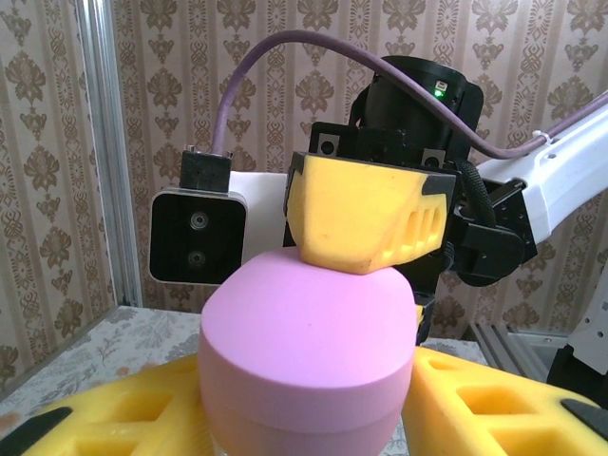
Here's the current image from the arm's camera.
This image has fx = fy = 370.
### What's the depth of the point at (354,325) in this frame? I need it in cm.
about 6.5 centimetres

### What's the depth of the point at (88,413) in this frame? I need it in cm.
about 6.1 centimetres

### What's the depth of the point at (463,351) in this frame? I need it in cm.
about 64.3 centimetres

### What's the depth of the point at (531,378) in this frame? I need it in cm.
about 58.1 centimetres

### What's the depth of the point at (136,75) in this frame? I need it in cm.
about 68.6 centimetres

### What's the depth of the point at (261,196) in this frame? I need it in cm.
about 18.3 centimetres

